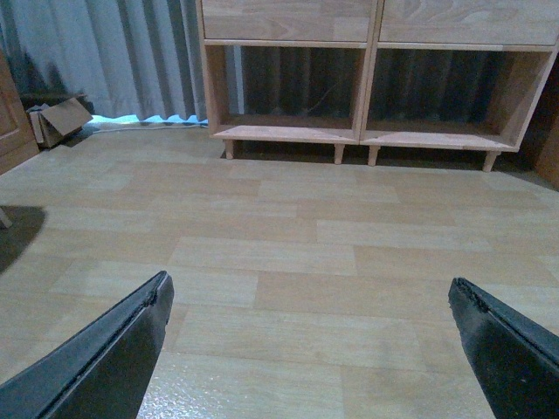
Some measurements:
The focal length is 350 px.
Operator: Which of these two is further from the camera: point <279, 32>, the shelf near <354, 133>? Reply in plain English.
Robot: Between point <279, 32> and the shelf near <354, 133>, the one lying at greater depth is the shelf near <354, 133>.
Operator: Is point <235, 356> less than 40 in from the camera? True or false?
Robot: True.
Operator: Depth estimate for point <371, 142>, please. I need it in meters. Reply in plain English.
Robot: From where the picture was taken, point <371, 142> is about 1.407 m away.
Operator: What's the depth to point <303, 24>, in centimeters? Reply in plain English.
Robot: Seen from the camera, point <303, 24> lies at a depth of 113.3 cm.
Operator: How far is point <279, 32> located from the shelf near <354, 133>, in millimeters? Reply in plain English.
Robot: From point <279, 32> to the shelf near <354, 133> it is 500 mm.
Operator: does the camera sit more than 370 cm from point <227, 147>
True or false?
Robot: False.
